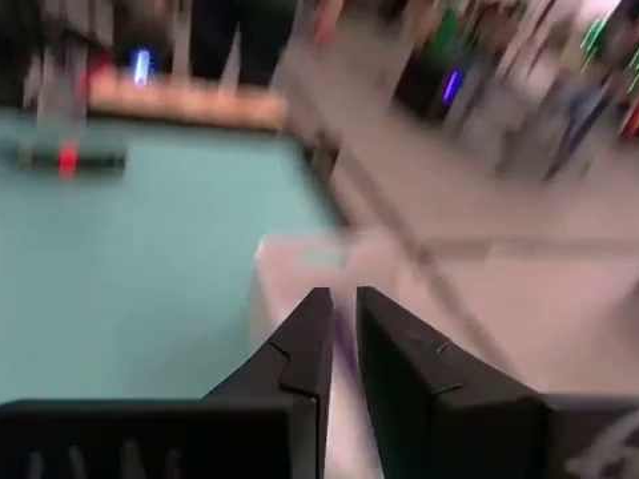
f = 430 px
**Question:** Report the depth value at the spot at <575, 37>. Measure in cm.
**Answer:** 292 cm.

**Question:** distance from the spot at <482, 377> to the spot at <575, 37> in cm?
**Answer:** 362 cm.

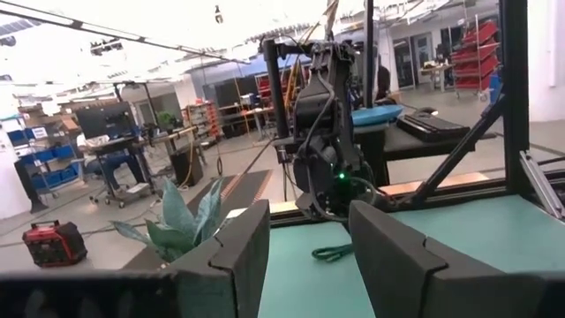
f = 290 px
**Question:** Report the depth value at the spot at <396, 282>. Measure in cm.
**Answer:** 7 cm.

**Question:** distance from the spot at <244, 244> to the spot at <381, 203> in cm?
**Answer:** 89 cm.

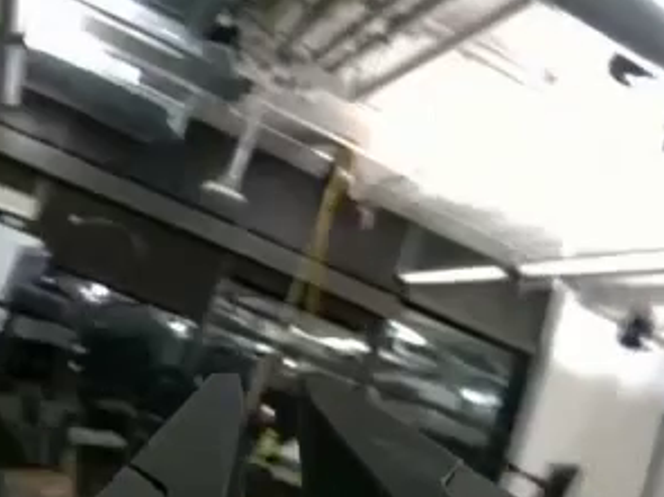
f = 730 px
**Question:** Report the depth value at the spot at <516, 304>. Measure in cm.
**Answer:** 530 cm.

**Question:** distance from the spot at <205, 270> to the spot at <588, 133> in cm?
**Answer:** 238 cm.

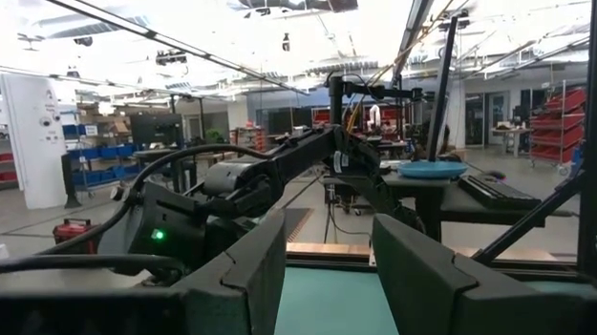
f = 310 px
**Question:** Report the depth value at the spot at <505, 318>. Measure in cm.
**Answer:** 5 cm.

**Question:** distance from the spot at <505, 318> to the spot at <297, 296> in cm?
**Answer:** 81 cm.

